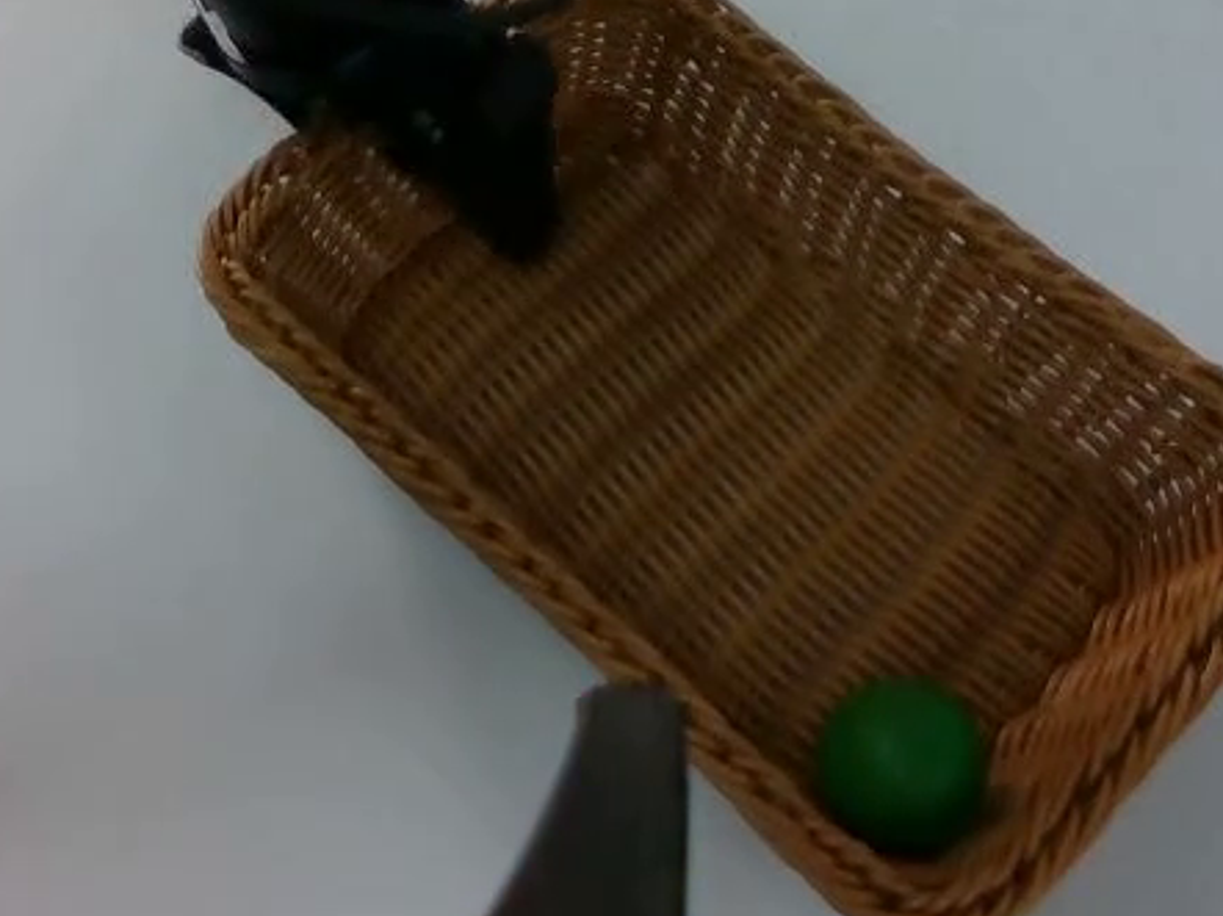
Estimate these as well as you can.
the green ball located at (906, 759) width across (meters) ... 0.043
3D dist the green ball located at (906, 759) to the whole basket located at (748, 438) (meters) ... 0.126
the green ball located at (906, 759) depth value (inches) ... 17.0
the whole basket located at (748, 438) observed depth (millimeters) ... 527
